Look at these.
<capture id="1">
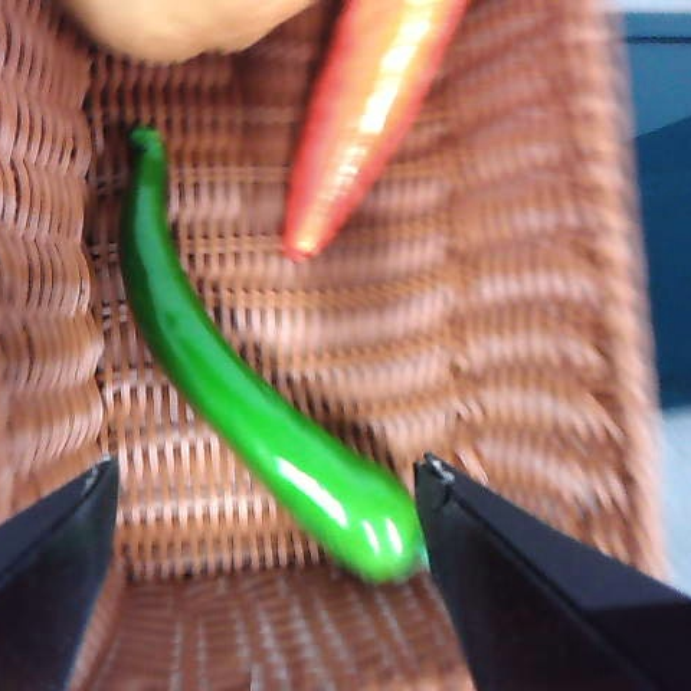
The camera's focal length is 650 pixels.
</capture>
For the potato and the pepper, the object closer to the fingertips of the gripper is the pepper.
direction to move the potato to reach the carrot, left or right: right
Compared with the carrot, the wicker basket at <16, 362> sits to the left in the photo.
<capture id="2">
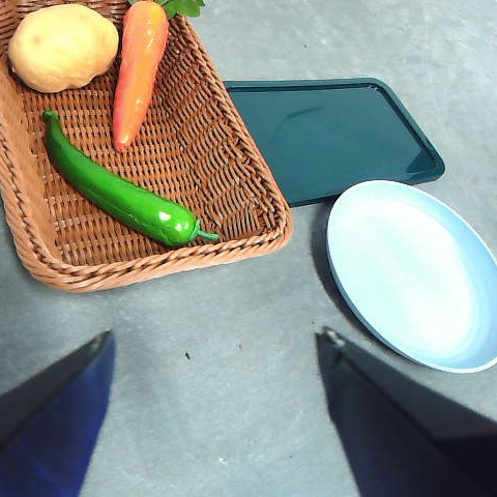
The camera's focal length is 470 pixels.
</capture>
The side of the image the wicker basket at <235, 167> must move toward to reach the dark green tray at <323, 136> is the right.
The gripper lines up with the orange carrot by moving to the left.
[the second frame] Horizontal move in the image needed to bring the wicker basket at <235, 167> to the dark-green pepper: left.
